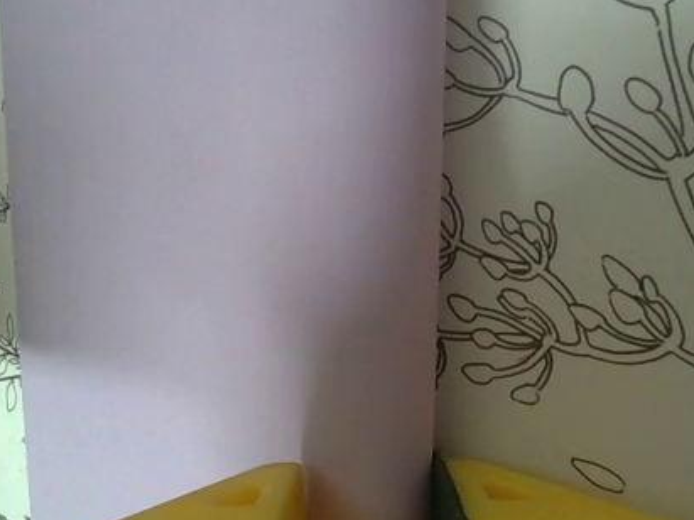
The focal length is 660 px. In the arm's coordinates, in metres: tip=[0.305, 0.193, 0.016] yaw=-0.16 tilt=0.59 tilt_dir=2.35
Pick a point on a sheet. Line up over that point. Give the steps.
Sheet: at (191, 173)
Where the gripper would land: (378, 485)
Gap right in the picture ≈ -0.032 m
Gap up in the picture ≈ 0.046 m
Picture right, in the arm's axes = (cos(yaw), sin(yaw)) = (cos(-0.16), sin(-0.16)) = (0.987, -0.159)
Picture up, in the arm's axes = (-sin(yaw), cos(yaw)) = (0.159, 0.987)
Move = gap right × picture right + gap up × picture up = -0.032 × (0.987, -0.159) + 0.046 × (0.159, 0.987) = (-0.024, 0.050) m
Goal = tip + move = (0.305, 0.193) + (-0.024, 0.050) = (0.281, 0.243) m
Length of the move = √((-0.024)² + 0.050²) = 0.055 m
Lined up to begin with (within 0.02 m)? 0.055 ≥ 0.02, so no
